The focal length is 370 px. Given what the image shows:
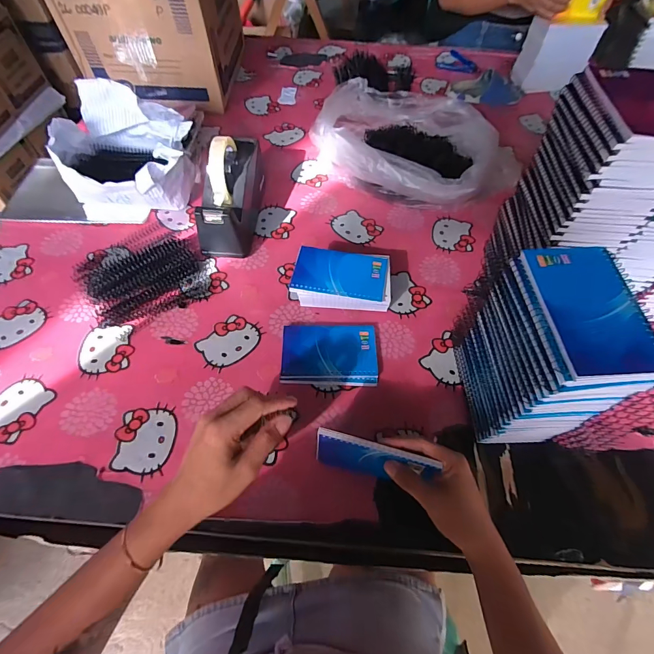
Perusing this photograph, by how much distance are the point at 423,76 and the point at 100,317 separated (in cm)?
96.8

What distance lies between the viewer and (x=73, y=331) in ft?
1.771

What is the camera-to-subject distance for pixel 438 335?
539 millimetres

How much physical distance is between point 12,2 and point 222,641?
266.2 centimetres

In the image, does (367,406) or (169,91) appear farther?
(169,91)

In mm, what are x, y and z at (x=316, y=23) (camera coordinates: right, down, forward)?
(-49, -1528, 1853)

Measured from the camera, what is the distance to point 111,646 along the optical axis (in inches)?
40.44

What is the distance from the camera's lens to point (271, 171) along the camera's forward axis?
0.746 m

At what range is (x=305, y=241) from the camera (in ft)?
2.102

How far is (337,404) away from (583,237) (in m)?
0.355

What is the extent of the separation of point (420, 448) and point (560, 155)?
364 millimetres

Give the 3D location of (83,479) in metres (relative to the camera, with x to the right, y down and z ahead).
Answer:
(-0.289, 0.181, 0.441)

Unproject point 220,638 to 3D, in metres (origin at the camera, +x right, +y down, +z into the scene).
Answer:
(-0.151, 0.443, 0.523)

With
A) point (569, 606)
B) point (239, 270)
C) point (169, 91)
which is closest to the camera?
point (239, 270)

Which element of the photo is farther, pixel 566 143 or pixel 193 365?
pixel 193 365

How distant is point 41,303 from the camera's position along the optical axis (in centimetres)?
56.5

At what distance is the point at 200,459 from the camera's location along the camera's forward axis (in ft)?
1.071

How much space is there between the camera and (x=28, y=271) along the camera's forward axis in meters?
0.610

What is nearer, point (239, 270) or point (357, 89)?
point (239, 270)

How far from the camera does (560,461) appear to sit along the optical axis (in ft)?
1.464

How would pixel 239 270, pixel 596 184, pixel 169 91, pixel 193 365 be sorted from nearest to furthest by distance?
1. pixel 596 184
2. pixel 193 365
3. pixel 239 270
4. pixel 169 91

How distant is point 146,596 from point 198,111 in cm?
133.2

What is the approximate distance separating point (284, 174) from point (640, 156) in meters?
0.574
